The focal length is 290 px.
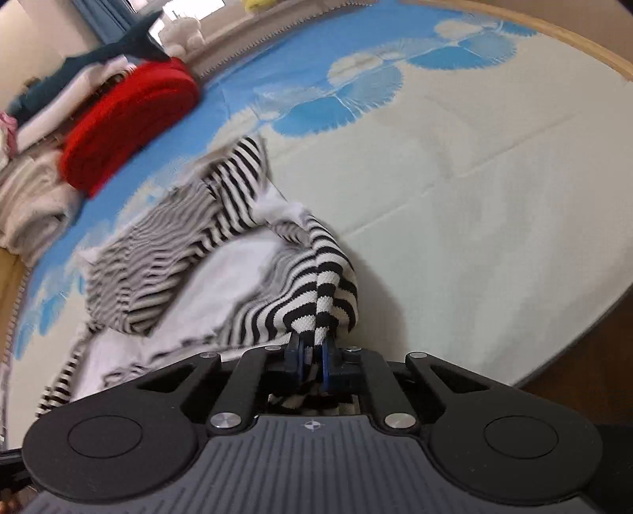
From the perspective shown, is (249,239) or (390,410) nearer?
(390,410)

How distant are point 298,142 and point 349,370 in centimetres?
40.6

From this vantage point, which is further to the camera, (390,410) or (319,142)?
(319,142)

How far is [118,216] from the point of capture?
626mm

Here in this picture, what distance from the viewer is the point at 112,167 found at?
0.84 m

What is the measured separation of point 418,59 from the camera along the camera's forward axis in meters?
0.44

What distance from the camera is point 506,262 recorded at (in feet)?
0.69

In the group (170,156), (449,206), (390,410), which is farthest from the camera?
(170,156)

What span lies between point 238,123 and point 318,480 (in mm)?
650

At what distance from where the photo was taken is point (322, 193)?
342 millimetres

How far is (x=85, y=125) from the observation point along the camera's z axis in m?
0.69

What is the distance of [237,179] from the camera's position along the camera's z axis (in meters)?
0.40

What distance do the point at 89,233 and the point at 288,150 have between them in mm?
682

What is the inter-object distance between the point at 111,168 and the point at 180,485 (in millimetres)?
1131

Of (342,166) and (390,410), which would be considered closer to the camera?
(390,410)

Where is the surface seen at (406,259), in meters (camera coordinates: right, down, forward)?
(0.082, -0.006, 0.253)

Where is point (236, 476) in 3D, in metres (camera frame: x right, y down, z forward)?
(-0.013, 0.037, 0.040)

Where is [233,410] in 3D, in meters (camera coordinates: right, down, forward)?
(-0.018, 0.033, 0.060)

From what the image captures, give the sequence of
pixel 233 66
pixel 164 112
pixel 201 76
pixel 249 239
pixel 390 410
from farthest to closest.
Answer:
1. pixel 201 76
2. pixel 233 66
3. pixel 164 112
4. pixel 249 239
5. pixel 390 410

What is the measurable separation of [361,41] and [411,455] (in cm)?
83.3

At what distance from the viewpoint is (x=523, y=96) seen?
292 millimetres

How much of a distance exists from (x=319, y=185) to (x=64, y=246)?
1.01 meters

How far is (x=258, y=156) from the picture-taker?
0.42m
